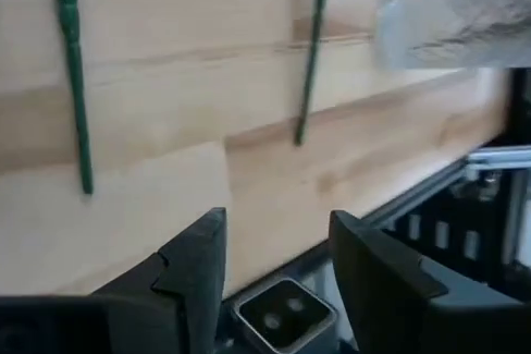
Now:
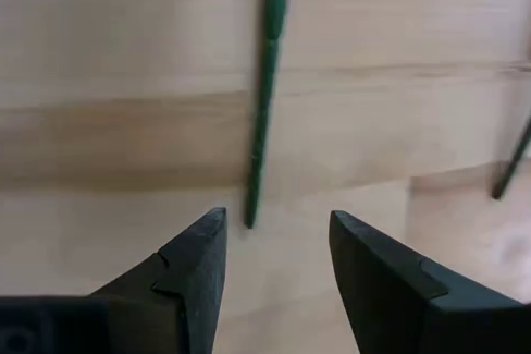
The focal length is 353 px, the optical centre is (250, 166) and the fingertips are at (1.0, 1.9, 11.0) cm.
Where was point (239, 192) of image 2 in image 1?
[73, 167]
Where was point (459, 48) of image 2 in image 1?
[236, 35]
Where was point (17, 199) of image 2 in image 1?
out of view
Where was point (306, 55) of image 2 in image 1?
[110, 49]
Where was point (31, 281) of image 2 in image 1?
out of view
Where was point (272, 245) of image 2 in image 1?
[114, 207]
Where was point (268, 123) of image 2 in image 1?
[85, 109]
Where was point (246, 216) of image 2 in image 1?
[84, 185]
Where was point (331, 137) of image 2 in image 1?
[145, 114]
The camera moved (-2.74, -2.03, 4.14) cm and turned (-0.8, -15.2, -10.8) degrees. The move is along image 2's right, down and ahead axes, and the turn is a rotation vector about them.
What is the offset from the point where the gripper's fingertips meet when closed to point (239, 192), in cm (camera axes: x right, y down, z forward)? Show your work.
In image 1: (73, 167)
Lens distortion: small
With the camera's turn undone = (73, 167) rotated by (0.8, 15.2, 10.8) degrees = (181, 140)
Parallax in x = 181 − 239 = -58 px
Pixels from centre = 181 − 250 = -69 px
Depth = (focal length × move right − pixels from centre × move ahead) ÷ parallax = (353 × (-2.74) − (-69) × 4.14) ÷ (-58) = (-967.22 − (-285.66)) ÷ (-58) = -681.56 ÷ (-58) = 11.8 cm
Right of the camera = (x − centre x) × depth ÷ focal length = (239 − 250) × 11.8 ÷ 353 = -0.4 cm
Down from the camera = (y − centre y) × depth ÷ focal length = (192 − 166) × 11.8 ÷ 353 = 0.9 cm
Offset = (right, down, depth) − fingertips = (-0.4, 0.9, 11.8) − (1.0, 1.9, 11.0) = (-1.4, -1.0, 0.8) cm
Between the fingers? maybe
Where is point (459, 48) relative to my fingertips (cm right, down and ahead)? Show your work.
In image 1: (236, 35)
Lens distortion: small
With the camera's turn undone = (236, 35) rotated by (0.8, 15.2, 10.8) degrees = (357, 33)
Parallax in x = 357 − 459 = -102 px
Pixels from centre = 357 − 250 = 107 px
Depth = (focal length × move right − pixels from centre × move ahead) ÷ parallax = (353 × (-2.74) − 107 × 4.14) ÷ (-102) = (-967.22 − 442.98) ÷ (-102) = -1410.2 ÷ (-102) = 13.8 cm
Right of the camera ≈ 8.3 cm
Down from the camera ≈ -4.7 cm
Offset = (right, down, depth) − fingertips = (8.3, -4.7, 13.8) − (1.0, 1.9, 11.0) = (7.3, -6.6, 2.8) cm
Between the fingers? no
